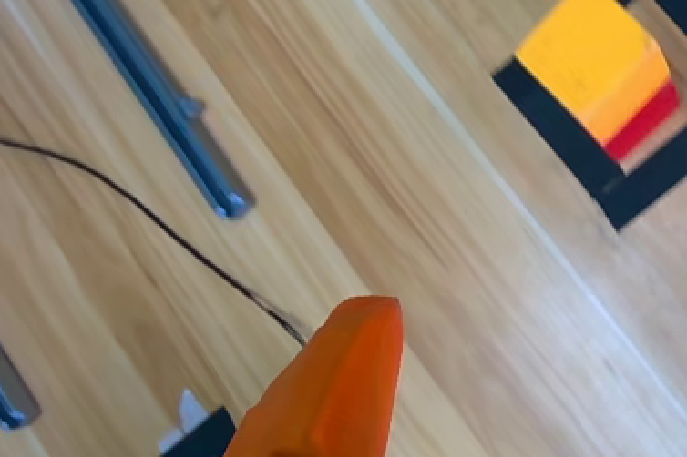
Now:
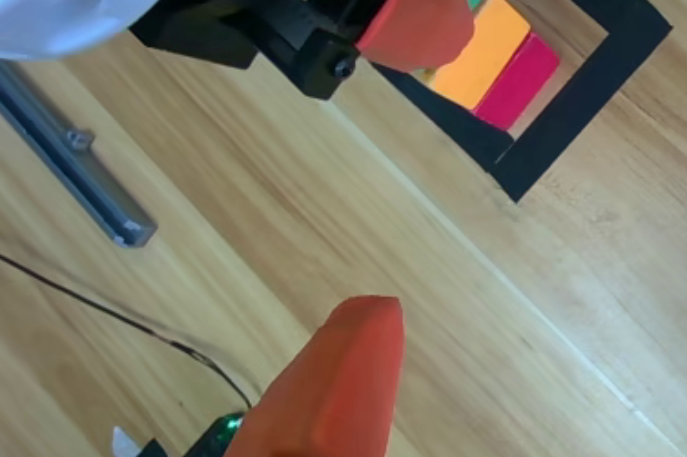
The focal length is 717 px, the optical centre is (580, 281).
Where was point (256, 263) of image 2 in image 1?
[351, 251]
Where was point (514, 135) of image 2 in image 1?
[625, 168]
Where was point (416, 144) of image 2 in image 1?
[527, 162]
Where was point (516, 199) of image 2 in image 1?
[618, 228]
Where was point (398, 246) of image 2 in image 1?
[495, 256]
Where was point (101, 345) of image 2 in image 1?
[182, 308]
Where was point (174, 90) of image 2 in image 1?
[292, 74]
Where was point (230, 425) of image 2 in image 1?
hidden
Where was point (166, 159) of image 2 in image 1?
[275, 139]
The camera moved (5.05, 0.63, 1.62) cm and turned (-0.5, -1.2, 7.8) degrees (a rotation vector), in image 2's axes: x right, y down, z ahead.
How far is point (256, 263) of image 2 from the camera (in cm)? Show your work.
Same point in image 1: (351, 251)
Lens distortion: small
Without the rotation = (351, 251) rotated by (0.5, 1.2, -7.8) degrees = (365, 275)
Disparity in x = 365 − 256 = 109 px
Pixels from centre = 365 − 580 = -215 px
Depth = (focal length × move right − pixels from centre × move ahead) ÷ disparity = (717 × 5.05 − (-215) × 1.62) ÷ 109 = (3620.85 − (-348.3)) ÷ 109 = 3969.15 ÷ 109 = 36.4 cm
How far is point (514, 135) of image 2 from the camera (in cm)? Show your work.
Same point in image 1: (625, 168)
Lens distortion: small
Without the rotation = (625, 168) rotated by (0.5, 1.2, -7.8) degrees = (624, 155)
Disparity in x = 624 − 514 = 110 px
Pixels from centre = 624 − 580 = 44 px
Depth = (focal length × move right − pixels from centre × move ahead) ÷ disparity = (717 × 5.05 − 44 × 1.62) ÷ 110 = (3620.85 − 71.28) ÷ 110 = 3549.57 ÷ 110 = 32.3 cm
